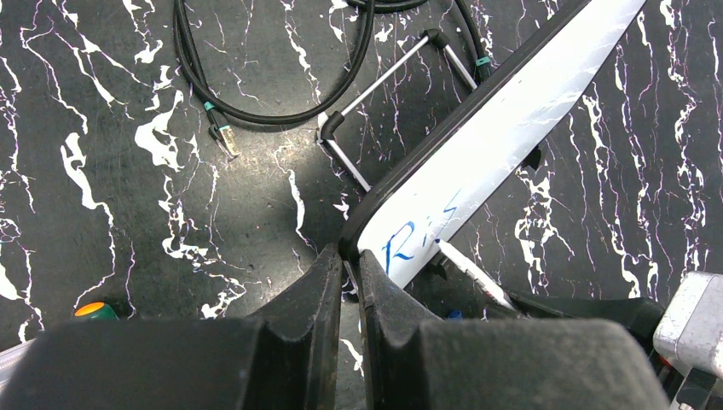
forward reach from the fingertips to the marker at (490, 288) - 0.051 meters.
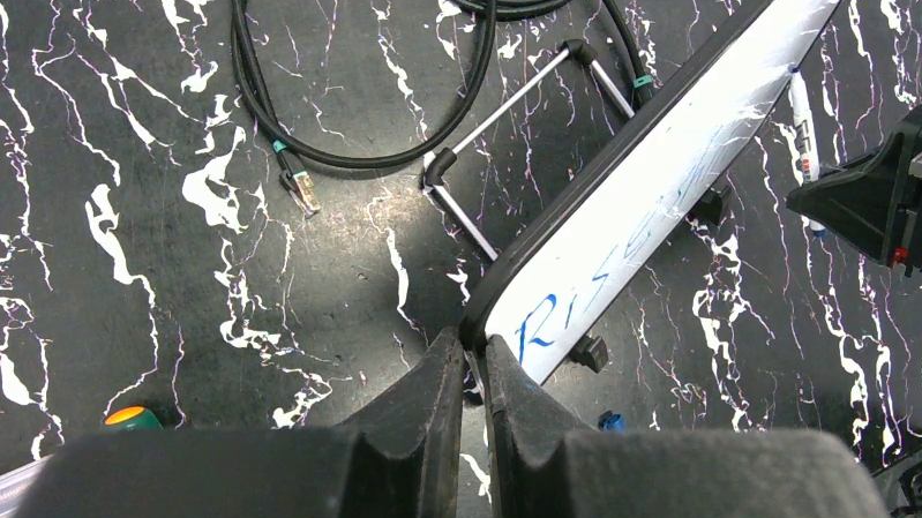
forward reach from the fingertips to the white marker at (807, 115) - 0.294 meters.
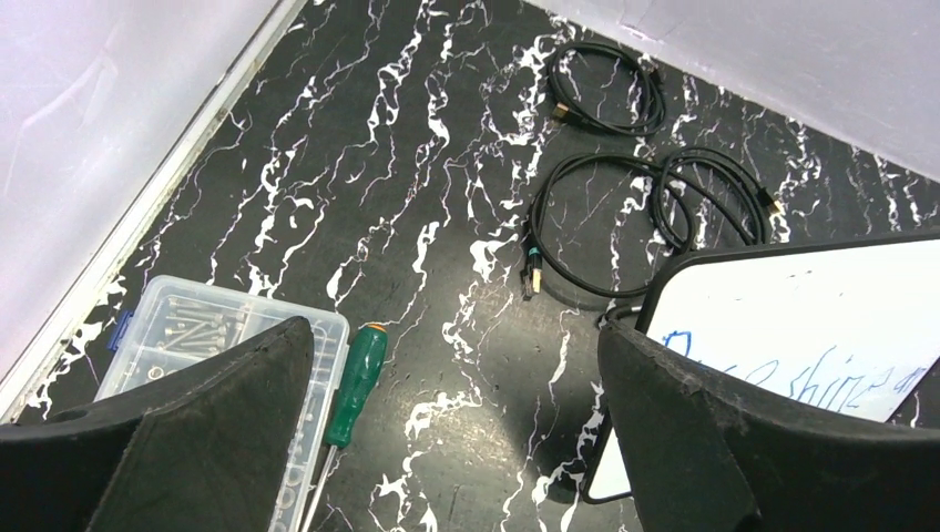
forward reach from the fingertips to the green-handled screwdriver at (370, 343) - 0.101 meters.
